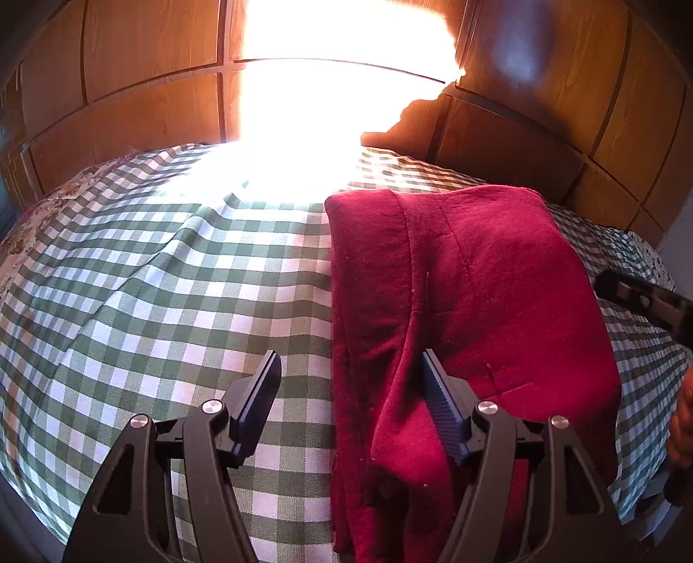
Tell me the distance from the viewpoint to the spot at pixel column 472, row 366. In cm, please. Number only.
12.7

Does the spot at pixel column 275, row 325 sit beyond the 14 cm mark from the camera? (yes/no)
Yes.

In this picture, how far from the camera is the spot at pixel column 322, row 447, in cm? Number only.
13.6

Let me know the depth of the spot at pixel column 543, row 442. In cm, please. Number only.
5.7

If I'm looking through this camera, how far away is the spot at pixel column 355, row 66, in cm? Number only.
33.5

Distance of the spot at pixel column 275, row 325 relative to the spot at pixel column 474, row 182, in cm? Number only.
39.9

